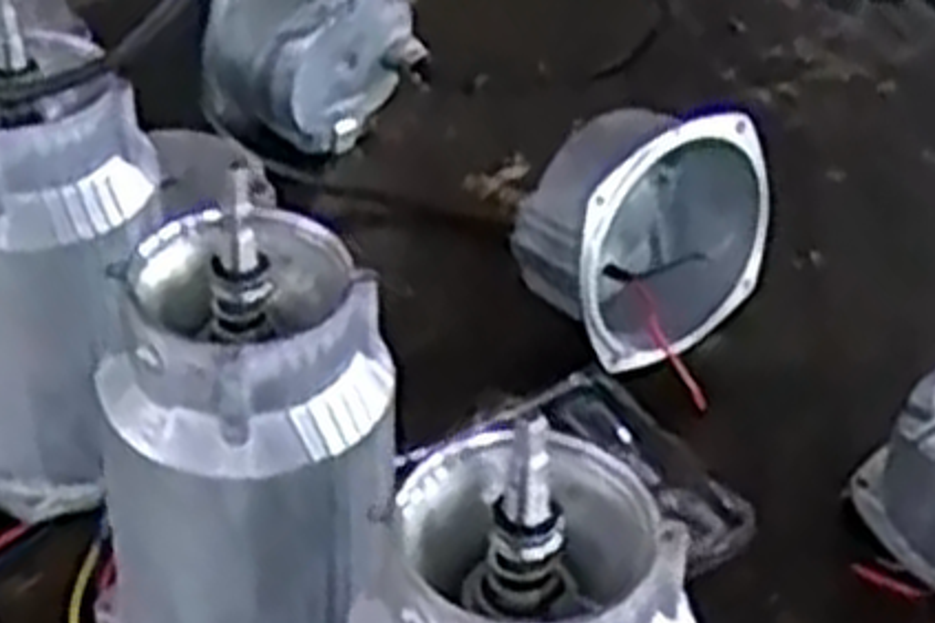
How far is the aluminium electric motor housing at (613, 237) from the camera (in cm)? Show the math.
Edges: (638, 107), (638, 370)
Physical size ≈ 14.6 cm
Apparent size = 370 − 107 = 263 px
Focal length ≈ 1630 px
Depth = focal length × physical size / apparent size = 1630 × 14.6 / 263 = 90.5 cm
